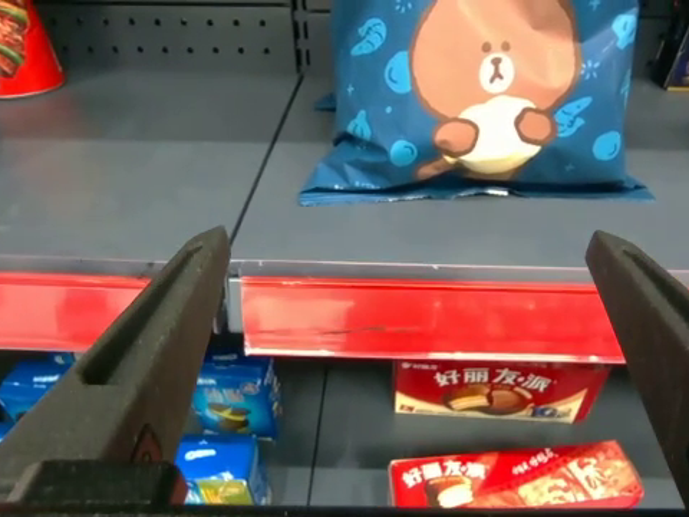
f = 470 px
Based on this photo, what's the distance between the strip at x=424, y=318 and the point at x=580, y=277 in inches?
3.3 inches
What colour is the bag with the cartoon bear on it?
Blue
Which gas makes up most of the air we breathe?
Nitrogen
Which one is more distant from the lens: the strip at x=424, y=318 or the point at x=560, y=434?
the point at x=560, y=434
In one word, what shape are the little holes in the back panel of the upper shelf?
Round
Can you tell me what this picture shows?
It shows a robot gripper's two dark fingers in front of grey store shelves with red edge strips, holding a bag with a cartoon bear and several red and blue snack packages.
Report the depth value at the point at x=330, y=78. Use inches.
18.0 inches
